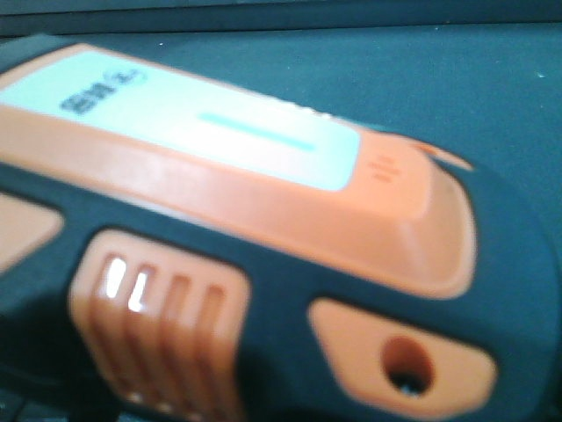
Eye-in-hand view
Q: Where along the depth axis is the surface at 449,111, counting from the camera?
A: 411 mm
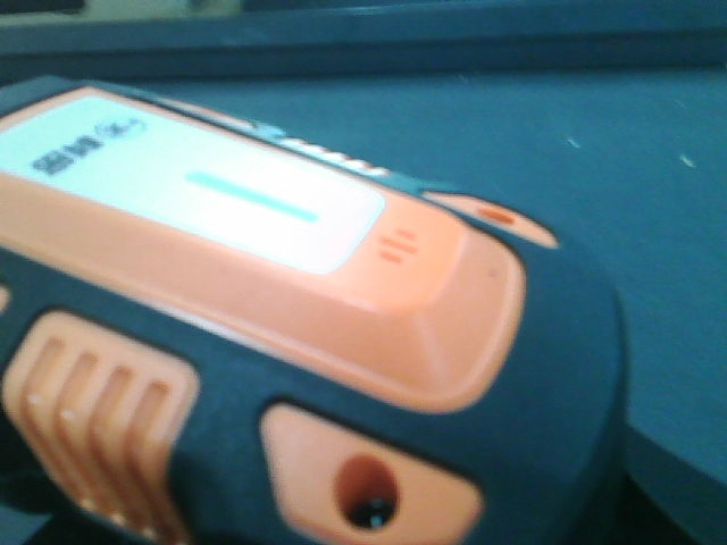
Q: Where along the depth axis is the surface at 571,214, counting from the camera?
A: 438 mm
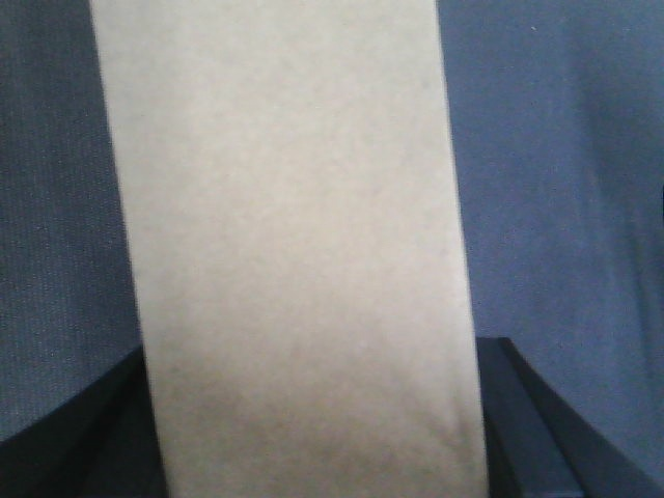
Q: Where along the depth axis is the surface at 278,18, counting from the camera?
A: 77 mm
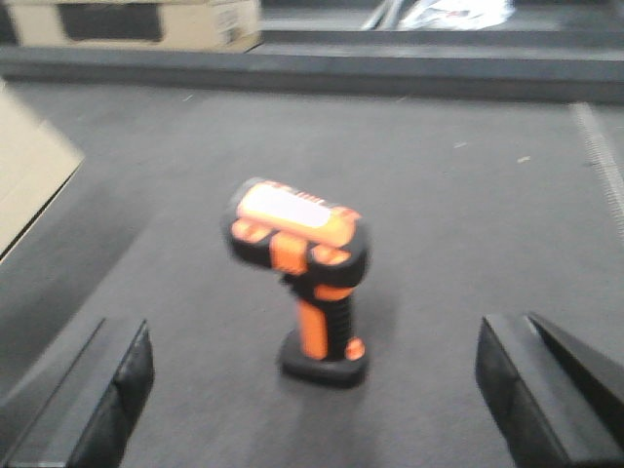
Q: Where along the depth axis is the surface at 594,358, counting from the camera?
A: 91 mm
